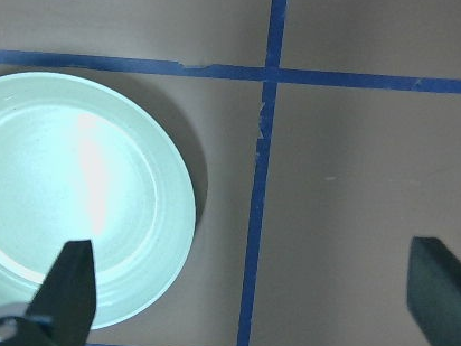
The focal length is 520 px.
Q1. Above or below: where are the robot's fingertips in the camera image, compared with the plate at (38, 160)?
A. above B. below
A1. B

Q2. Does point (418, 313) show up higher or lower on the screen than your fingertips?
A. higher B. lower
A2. B

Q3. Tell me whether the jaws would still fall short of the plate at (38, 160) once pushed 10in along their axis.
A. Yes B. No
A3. B

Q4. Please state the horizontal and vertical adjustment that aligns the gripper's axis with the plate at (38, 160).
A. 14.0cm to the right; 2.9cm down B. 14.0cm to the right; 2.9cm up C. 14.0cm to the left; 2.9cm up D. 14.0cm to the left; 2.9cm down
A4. D

